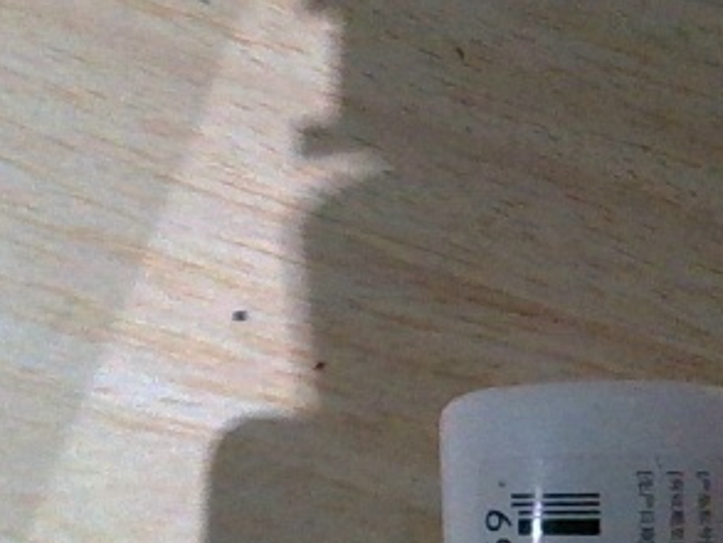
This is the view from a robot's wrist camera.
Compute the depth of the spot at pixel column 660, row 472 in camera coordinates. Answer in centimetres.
7.6 cm

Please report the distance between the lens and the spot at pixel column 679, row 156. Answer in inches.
4.6 in

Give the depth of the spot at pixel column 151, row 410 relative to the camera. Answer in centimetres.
12.4 cm

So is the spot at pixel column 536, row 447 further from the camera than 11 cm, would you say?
no

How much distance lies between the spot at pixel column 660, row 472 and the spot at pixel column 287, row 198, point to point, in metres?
0.066 m

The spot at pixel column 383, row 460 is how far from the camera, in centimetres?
11.6 cm

